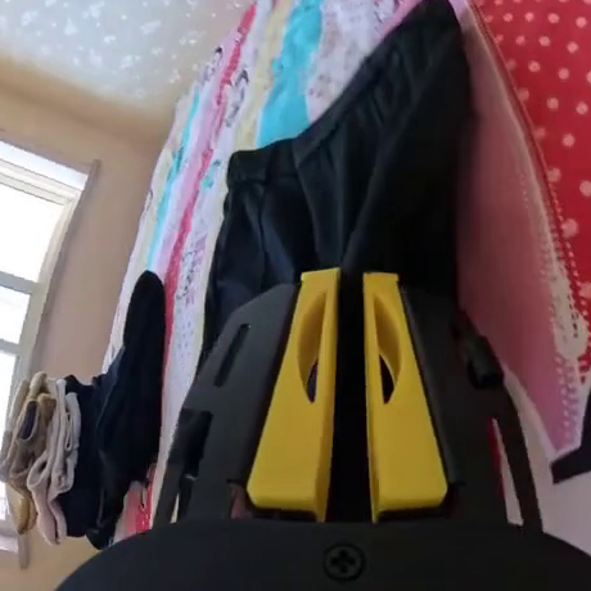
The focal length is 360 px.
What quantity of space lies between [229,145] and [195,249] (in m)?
0.17

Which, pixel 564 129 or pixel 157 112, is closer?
pixel 564 129

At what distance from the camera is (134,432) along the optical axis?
1.506 ft

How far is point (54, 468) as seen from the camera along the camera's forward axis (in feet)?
1.64

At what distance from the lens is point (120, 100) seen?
129.4cm

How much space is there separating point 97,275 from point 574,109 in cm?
155.0

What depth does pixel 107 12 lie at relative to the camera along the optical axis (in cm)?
90.2

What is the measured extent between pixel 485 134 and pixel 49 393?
2.546 ft

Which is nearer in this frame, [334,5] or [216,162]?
[334,5]

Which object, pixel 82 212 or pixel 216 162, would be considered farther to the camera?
pixel 82 212

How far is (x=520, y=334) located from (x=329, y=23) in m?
0.45

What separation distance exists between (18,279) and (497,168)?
1.71 meters

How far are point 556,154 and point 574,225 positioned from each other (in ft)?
0.12

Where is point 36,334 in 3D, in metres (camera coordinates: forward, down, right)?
(1.251, 0.158, -1.037)

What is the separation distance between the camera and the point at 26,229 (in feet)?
4.50

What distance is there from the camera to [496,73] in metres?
0.17

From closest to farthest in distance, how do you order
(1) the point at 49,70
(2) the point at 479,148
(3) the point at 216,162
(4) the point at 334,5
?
(2) the point at 479,148, (4) the point at 334,5, (3) the point at 216,162, (1) the point at 49,70

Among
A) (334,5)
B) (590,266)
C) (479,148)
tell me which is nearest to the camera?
(590,266)

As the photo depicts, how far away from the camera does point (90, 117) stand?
1.35 metres

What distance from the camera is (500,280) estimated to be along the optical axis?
0.478 feet

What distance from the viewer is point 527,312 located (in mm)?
132

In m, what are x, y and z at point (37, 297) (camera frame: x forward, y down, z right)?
(1.321, 0.014, -1.083)

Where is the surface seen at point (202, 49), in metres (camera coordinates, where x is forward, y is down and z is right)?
(1.056, -0.830, -0.342)
